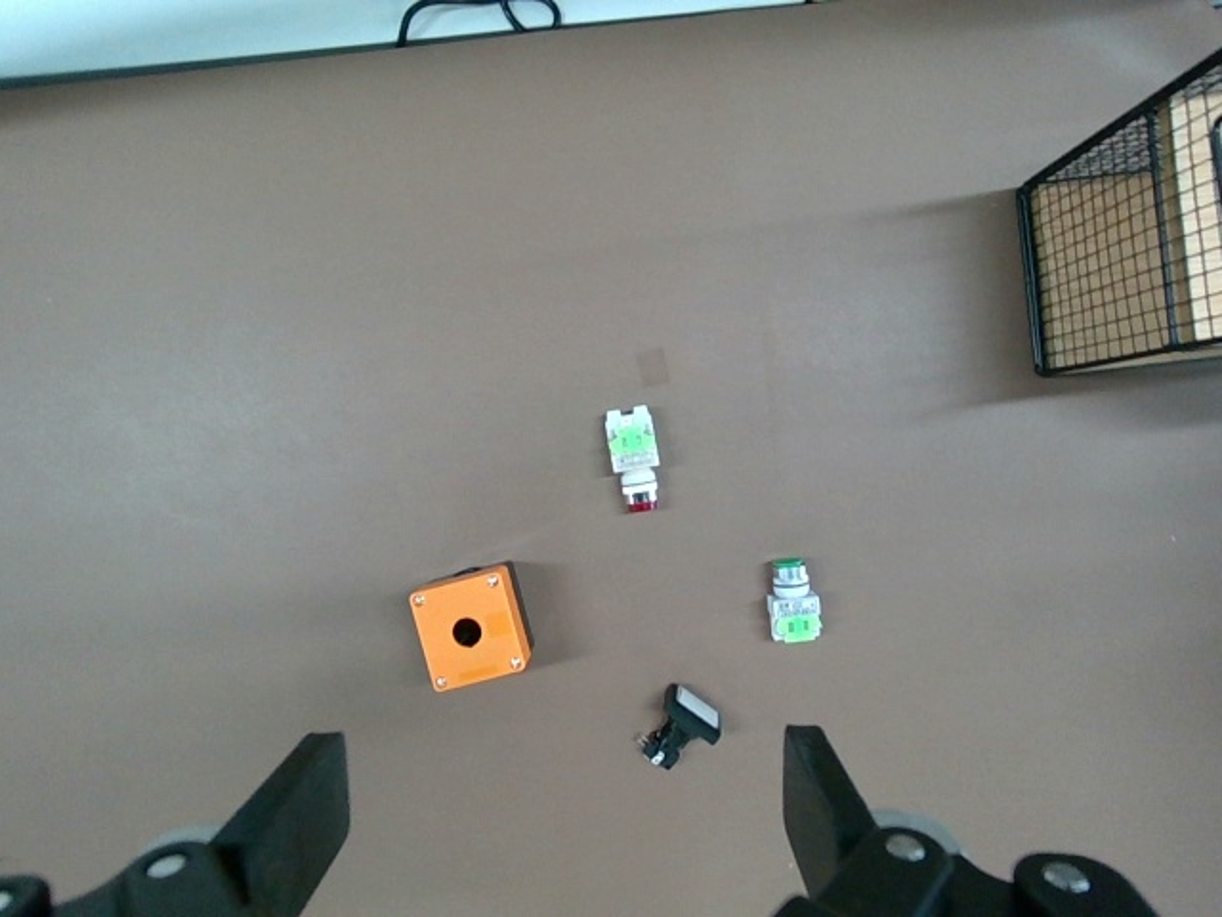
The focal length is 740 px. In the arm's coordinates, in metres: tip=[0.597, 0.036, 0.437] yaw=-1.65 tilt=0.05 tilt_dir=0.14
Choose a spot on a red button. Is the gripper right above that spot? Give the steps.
Red button: pixel (632, 449)
Where the gripper would land: (612, 523)
Offset right in the picture ~ 0.018 m
Offset up in the picture ~ 0.061 m
Picture right, in the arm's axes = (cos(yaw), sin(yaw)) = (cos(-1.65), sin(-1.65)) = (-0.079, -0.997)
Picture up, in the arm's axes = (-sin(yaw), cos(yaw)) = (0.997, -0.079)
Move = offset right * picture right + offset up * picture up = 0.018 * (-0.079, -0.997) + 0.061 * (0.997, -0.079) = (0.059, -0.023) m
Target = tip + move = (0.597, 0.036) + (0.059, -0.023) = (0.656, 0.013) m
Length of the move = sqrt(0.059**2 + (-0.023)**2) = 0.063 m
Lined up (within 0.02 m)? 0.063 >= 0.02, so no
